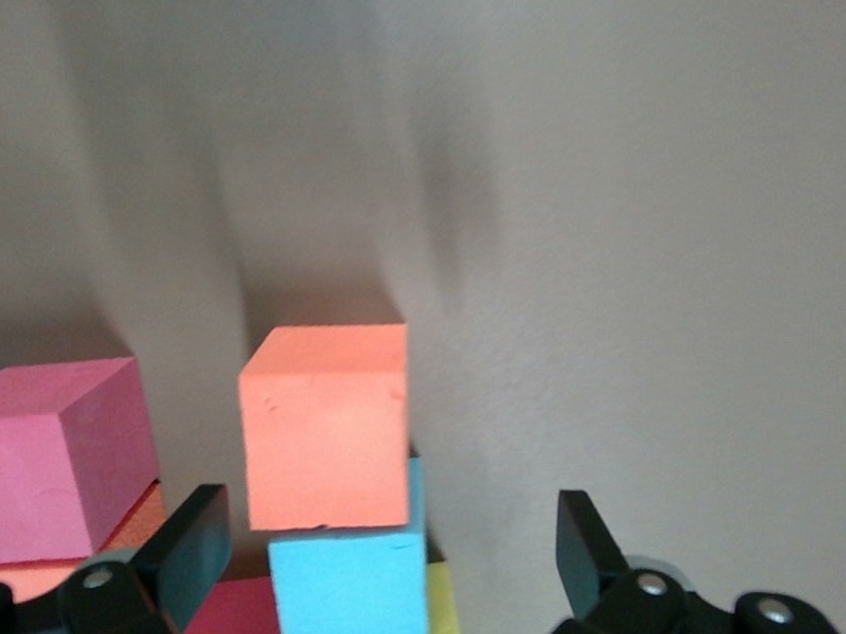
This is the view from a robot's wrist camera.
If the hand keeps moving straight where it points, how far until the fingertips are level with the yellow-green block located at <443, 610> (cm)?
11.5 centimeters

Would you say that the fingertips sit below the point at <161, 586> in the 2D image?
No

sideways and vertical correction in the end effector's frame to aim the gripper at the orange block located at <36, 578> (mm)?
Left by 140 millimeters and down by 45 millimeters

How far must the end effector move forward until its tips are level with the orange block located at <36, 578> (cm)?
4.3 centimeters

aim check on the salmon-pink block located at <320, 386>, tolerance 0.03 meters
No

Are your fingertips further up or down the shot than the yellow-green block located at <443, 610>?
Up

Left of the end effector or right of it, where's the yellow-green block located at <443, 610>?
Right

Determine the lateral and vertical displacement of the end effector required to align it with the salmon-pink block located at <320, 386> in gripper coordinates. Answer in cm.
Left by 2.6 centimeters and up by 3.3 centimeters

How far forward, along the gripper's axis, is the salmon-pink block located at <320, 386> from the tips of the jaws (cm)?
2.6 centimeters

